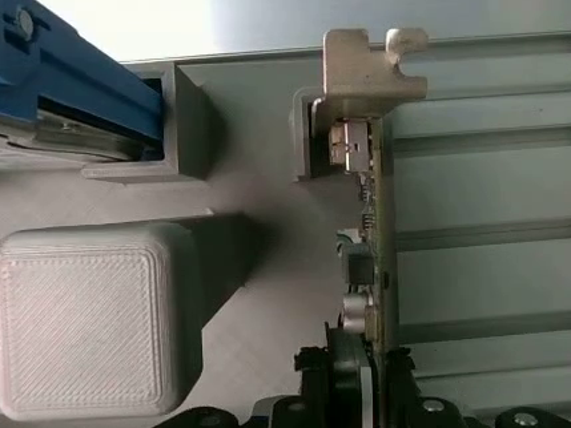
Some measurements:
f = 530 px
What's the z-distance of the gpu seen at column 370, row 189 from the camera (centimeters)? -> 13.9 centimeters
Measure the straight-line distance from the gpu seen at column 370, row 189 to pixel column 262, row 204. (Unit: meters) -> 0.086 meters
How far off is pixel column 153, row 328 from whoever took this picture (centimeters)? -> 7.8 centimeters
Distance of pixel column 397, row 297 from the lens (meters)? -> 0.217 meters
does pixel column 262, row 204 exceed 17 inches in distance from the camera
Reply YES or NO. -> NO
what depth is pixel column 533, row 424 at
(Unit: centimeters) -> 9.6 centimeters
